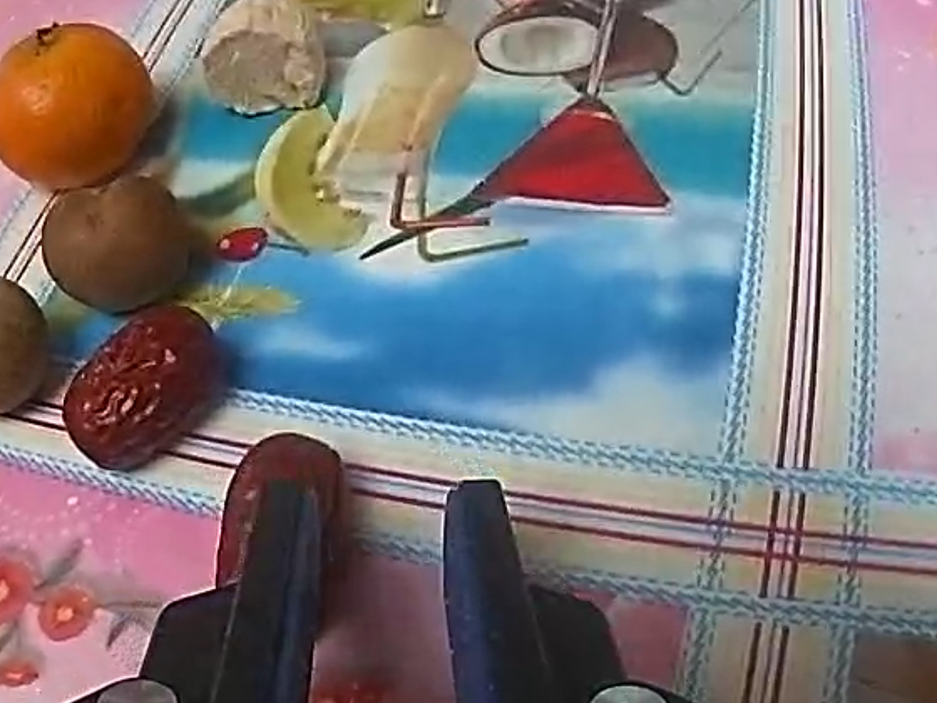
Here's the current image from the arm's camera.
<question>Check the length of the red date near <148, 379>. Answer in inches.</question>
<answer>1.1 inches</answer>
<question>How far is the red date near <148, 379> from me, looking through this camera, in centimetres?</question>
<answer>15.3 centimetres</answer>
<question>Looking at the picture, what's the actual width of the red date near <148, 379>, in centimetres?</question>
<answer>1.8 centimetres</answer>
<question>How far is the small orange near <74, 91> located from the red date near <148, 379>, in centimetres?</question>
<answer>6.7 centimetres</answer>
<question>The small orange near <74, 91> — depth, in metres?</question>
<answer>0.191 metres</answer>
